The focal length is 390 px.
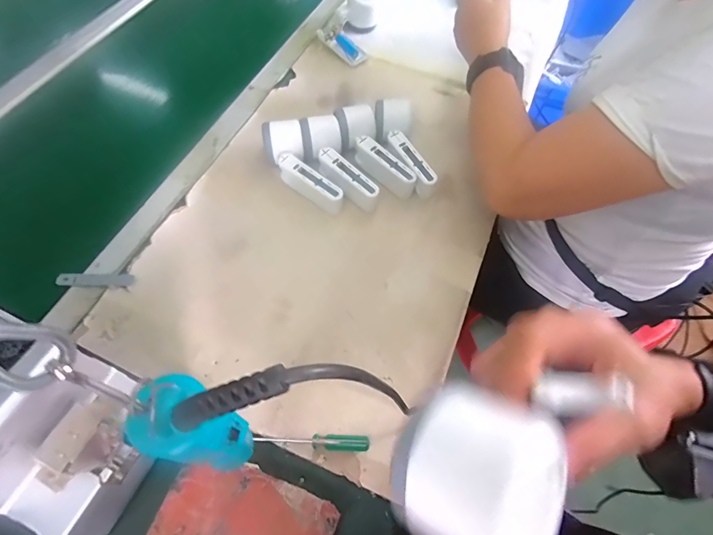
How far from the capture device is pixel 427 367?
0.438m

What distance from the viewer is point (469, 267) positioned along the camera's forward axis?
1.647ft

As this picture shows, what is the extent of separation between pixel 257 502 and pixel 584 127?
1.513 feet

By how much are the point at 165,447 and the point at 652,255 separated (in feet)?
1.933

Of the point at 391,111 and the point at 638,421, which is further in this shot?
the point at 391,111

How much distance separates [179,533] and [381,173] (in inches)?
17.81

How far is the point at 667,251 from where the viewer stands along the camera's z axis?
0.499m

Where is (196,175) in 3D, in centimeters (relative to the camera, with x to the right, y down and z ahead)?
(-22.7, -13.0, 54.9)

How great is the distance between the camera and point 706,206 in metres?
0.427

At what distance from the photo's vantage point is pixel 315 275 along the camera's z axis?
480 millimetres

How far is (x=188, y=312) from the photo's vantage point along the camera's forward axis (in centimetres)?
45.8

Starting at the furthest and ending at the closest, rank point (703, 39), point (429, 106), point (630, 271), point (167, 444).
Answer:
point (429, 106) → point (630, 271) → point (703, 39) → point (167, 444)

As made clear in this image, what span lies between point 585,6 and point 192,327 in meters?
1.227

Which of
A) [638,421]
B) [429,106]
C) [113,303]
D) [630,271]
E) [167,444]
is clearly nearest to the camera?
[167,444]

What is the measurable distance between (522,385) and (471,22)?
509 mm

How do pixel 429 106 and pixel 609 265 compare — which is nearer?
pixel 609 265

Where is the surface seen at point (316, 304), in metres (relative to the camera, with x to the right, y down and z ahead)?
(-0.048, 0.044, 0.464)

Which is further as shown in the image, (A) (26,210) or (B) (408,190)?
(A) (26,210)

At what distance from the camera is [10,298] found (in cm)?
61.3

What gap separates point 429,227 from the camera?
1.735ft

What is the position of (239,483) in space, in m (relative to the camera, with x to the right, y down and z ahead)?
(-0.104, 0.192, 0.345)

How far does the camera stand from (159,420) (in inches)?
6.02

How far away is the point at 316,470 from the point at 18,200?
26.24 inches
